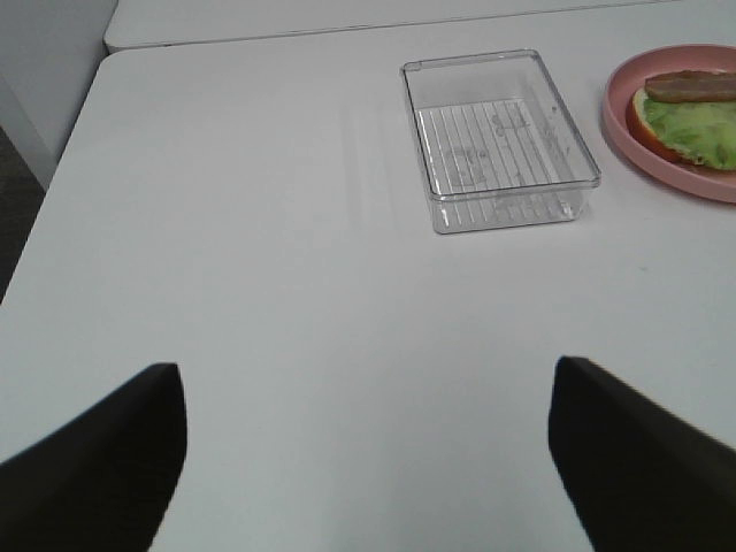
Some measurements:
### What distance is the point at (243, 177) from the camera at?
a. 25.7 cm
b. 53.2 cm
b. 53.2 cm

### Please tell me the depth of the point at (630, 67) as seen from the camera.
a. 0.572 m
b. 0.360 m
a. 0.572 m

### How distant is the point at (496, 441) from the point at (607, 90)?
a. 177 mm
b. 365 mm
b. 365 mm

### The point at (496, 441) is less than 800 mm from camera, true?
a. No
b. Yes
b. Yes

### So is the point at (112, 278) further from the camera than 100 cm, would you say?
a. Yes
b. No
b. No

